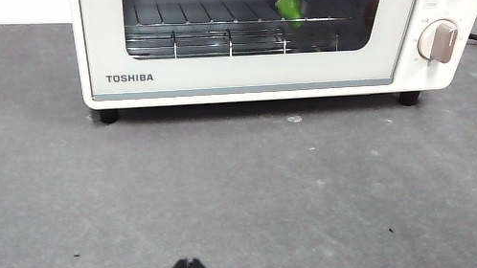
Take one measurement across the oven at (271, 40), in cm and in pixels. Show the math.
Actual size ≈ 35.5 cm
Edges: (75, 40), (466, 40)
Size in pixels = 466 − 75 = 391 px
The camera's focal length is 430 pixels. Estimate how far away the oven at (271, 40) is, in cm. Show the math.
Distance = focal length × actual size ÷ size in pixels = 430 × 35.5 ÷ 391 = 39.0 cm
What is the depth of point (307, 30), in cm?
39.0
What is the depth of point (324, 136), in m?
0.414
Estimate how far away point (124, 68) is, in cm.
38.1
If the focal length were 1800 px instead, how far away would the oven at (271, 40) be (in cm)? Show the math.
Distance = focal length × actual size ÷ size in pixels = 1800 × 35.5 ÷ 391 = 163.4 cm
